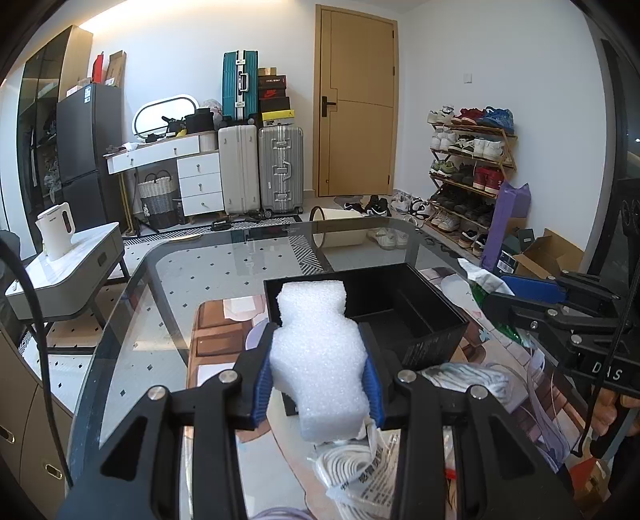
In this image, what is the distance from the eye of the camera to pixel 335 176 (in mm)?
2411

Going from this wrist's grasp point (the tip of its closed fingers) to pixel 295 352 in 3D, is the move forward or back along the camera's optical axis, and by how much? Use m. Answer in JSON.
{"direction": "back", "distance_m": 0.039}

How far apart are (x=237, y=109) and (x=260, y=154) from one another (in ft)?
1.347

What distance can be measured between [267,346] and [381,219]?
636 mm

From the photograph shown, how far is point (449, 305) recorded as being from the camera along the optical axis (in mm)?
217

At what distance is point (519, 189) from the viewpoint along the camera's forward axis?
1057 millimetres

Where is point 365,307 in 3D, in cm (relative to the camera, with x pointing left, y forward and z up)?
(-5.8, 30.1, -5.2)

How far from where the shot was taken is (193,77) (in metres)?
1.472

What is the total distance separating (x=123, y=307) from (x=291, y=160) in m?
1.686

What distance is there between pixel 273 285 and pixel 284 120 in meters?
1.852

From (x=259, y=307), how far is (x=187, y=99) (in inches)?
86.44

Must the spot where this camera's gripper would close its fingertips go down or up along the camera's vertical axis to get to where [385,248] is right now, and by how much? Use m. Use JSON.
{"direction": "up", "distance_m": 0.074}

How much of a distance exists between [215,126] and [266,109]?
41.3 cm

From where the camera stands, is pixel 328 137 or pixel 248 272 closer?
pixel 248 272

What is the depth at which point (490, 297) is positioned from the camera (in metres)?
0.123

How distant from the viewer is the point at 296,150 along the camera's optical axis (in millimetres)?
1713

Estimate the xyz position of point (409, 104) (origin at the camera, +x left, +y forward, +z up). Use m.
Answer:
(-0.919, 1.984, 1.646)

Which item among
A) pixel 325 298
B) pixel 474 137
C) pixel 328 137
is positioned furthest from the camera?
pixel 328 137

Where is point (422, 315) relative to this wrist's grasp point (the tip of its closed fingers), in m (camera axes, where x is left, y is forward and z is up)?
(-0.118, 0.129, -0.022)

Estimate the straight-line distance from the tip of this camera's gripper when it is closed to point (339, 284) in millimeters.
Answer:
28

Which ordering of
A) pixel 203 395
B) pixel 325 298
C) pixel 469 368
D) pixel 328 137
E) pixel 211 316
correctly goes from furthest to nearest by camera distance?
pixel 328 137 → pixel 211 316 → pixel 469 368 → pixel 325 298 → pixel 203 395

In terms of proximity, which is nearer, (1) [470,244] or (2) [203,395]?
(2) [203,395]

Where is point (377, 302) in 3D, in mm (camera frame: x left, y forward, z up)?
(-73, 302, -46)

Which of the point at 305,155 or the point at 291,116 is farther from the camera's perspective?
the point at 305,155

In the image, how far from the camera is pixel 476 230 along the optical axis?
1.469 meters

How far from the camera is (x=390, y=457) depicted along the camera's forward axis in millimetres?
127

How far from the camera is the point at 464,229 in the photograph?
1.598 metres
